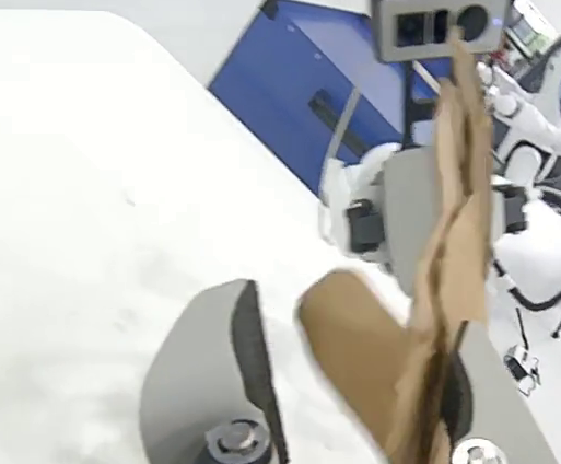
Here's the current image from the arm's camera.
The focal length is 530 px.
> I'm trying to tell which is farther from the camera, the point at (x=15, y=432) or the point at (x=142, y=127).
point at (x=142, y=127)
> So how far away from us is the point at (x=210, y=30) in this picture? In mm, please. Leave out the unit.
3013
> Where along the depth axis is the point at (x=237, y=275), counting from the camera? In mm, please. Leave out the unit.
529
> Judging from the image, how far is the point at (x=232, y=372) from the point at (x=218, y=127)? In mm, please. Leave out the unit.
637
> Which of the point at (x=232, y=372) and the point at (x=218, y=127) is the camera farther from?
point at (x=218, y=127)
> Estimate depth: the point at (x=0, y=228). In mm, please. Leave out the unit.
397
